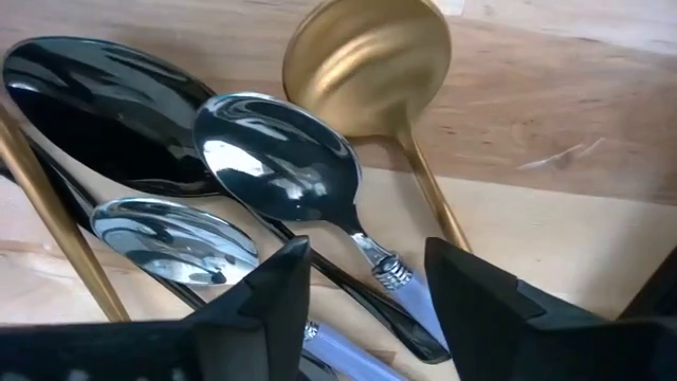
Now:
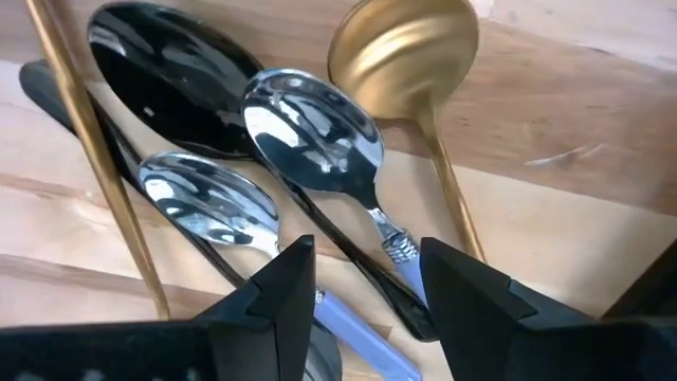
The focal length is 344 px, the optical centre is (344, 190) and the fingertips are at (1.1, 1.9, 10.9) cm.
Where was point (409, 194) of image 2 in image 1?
[394, 213]
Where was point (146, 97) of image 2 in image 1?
[85, 141]
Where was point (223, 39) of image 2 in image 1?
[164, 67]
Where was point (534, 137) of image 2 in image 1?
[526, 138]
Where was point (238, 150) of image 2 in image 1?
[198, 188]
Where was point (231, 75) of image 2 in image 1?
[176, 106]
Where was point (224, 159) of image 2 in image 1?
[185, 196]
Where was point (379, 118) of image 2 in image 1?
[351, 136]
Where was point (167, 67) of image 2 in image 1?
[99, 103]
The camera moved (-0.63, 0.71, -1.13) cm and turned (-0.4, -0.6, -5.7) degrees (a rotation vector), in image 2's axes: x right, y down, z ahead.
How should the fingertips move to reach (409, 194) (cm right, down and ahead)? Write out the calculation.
In image 1: (394, 213)
Lens distortion: small
Without the rotation = (394, 213) rotated by (0.4, 0.6, 5.7) degrees = (395, 216)
Disparity in y = 216 − 194 = 22 px
Pixels from centre = 216 − 190 = 26 px
Depth = (focal length × move down − pixels from centre × move ahead) / disparity = (344 × 0.71 − 26 × (-1.13)) / 22 = (244.24 − (-29.38)) / 22 = 273.62 / 22 = 12.4 cm
Right of the camera = (x − centre x) × depth / focal length = (409 − 344) × 12.4 / 344 = 2.3 cm
Down from the camera = (y − centre y) × depth / focal length = (194 − 190) × 12.4 / 344 = 0.1 cm
From the fingertips = (right, down, depth) − fingertips = (2.3, 0.1, 12.4) − (1.1, 1.9, 10.9) = (1.2, -1.8, 1.5) cm
Between the fingers? no
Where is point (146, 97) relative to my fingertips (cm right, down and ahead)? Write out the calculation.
In image 1: (85, 141)
Lens distortion: small
Without the rotation = (85, 141) rotated by (0.4, 0.6, 5.7) degrees = (96, 114)
Disparity in x = 96 − 146 = -50 px
Pixels from centre = 96 − 344 = -248 px
Depth = (focal length × move right − pixels from centre × move ahead) / disparity = (344 × (-0.63) − (-248) × (-1.13)) / (-50) = (-216.72 − 280.24) / (-50) = -496.96 / (-50) = 9.9 cm
Right of the camera = (x − centre x) × depth / focal length = (146 − 344) × 9.9 / 344 = -5.7 cm
Down from the camera = (y − centre y) × depth / focal length = (97 − 190) × 9.9 / 344 = -2.7 cm
From the fingertips = (right, down, depth) − fingertips = (-5.7, -2.7, 9.9) − (1.1, 1.9, 10.9) = (-6.8, -4.6, -1.0) cm
Between the fingers? no
